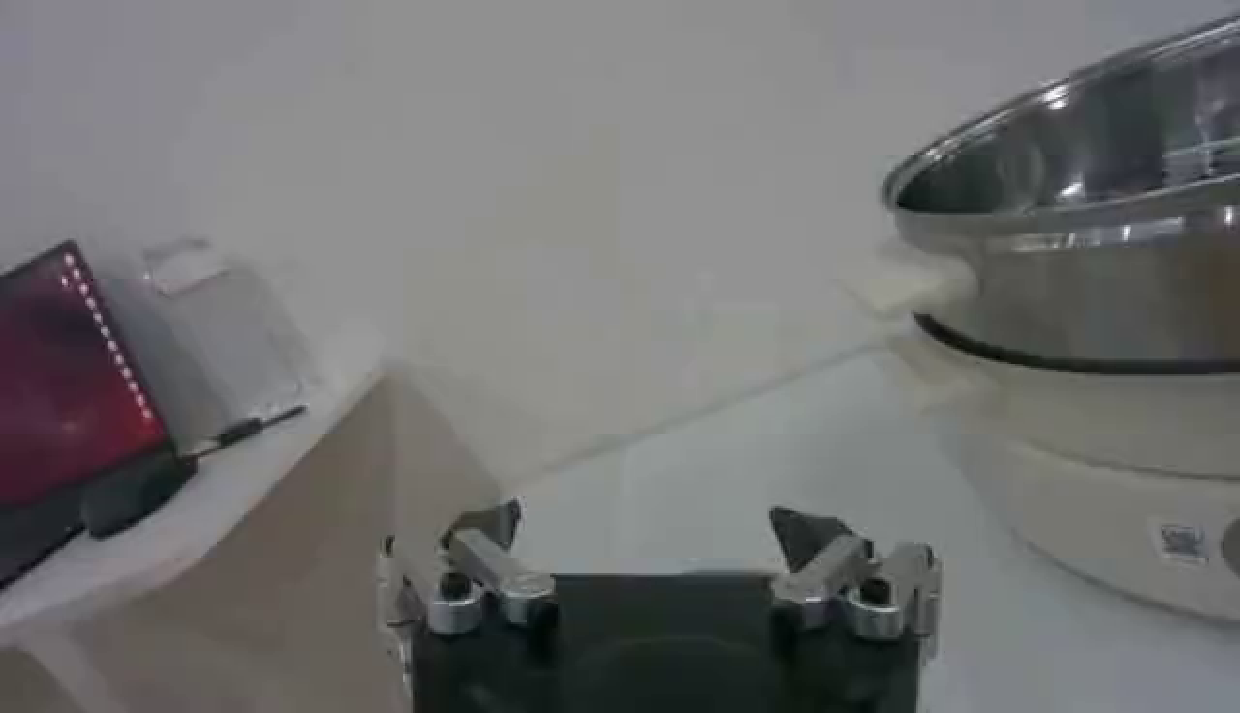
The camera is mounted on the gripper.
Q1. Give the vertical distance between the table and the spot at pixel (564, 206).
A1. 269mm.

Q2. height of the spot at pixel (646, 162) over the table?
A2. 272mm.

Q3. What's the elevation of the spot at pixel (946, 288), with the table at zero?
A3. 189mm.

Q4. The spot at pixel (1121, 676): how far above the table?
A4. 0mm.

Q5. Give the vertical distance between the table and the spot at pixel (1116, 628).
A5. 0mm.

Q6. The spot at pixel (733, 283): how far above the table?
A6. 122mm.

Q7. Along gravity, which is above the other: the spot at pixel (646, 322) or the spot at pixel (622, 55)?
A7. The spot at pixel (622, 55).

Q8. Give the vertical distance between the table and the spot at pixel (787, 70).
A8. 293mm.

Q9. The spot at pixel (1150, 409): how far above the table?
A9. 129mm.

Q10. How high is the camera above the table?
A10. 326mm.

